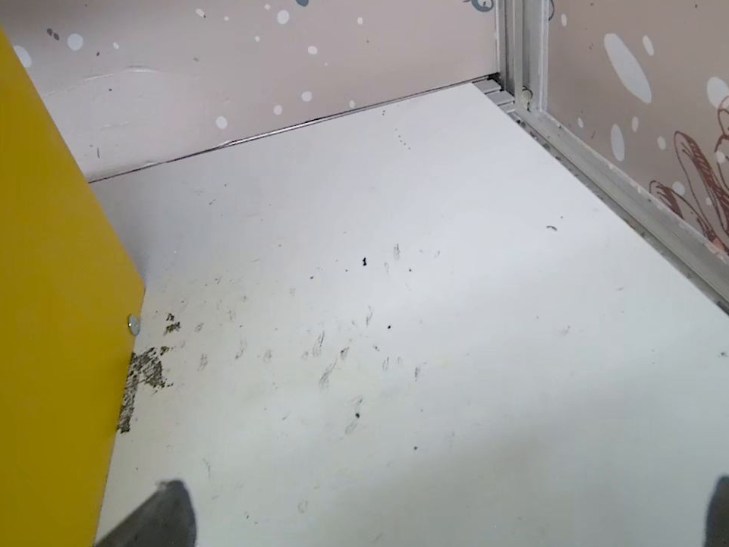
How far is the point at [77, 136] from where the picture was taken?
approximately 47.0 centimetres

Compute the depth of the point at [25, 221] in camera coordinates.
approximately 22.6 centimetres

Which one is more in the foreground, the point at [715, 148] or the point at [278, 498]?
the point at [278, 498]

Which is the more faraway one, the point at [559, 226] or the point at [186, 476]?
the point at [559, 226]

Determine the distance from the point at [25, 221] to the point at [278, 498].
approximately 14.3 centimetres

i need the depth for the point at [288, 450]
approximately 24.0 centimetres

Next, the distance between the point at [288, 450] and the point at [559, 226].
approximately 19.1 centimetres

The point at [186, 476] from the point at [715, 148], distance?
approximately 34.3 centimetres

